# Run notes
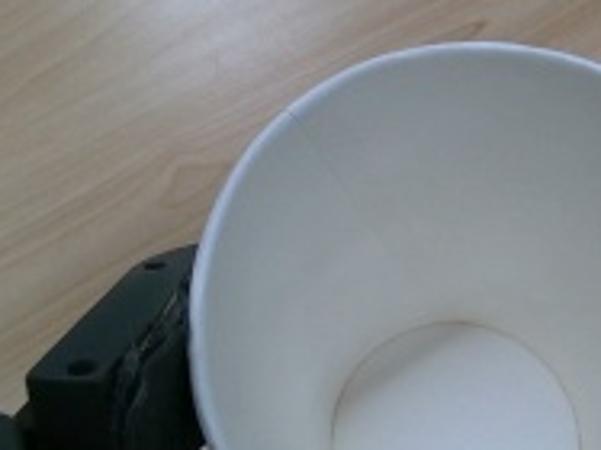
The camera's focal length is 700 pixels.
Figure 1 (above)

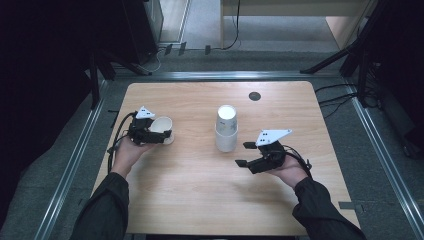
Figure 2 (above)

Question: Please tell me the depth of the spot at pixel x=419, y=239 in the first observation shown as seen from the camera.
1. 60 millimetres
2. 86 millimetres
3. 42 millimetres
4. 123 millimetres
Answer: 4

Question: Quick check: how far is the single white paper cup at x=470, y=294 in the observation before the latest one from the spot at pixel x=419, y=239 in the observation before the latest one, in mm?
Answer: 24 millimetres.

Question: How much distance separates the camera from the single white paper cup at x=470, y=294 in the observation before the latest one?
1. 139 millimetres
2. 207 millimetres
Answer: 1

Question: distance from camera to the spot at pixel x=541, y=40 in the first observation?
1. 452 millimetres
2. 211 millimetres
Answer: 2

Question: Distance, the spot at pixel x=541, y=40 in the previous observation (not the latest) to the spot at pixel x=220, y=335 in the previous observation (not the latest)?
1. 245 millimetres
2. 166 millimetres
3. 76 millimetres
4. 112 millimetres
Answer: 2

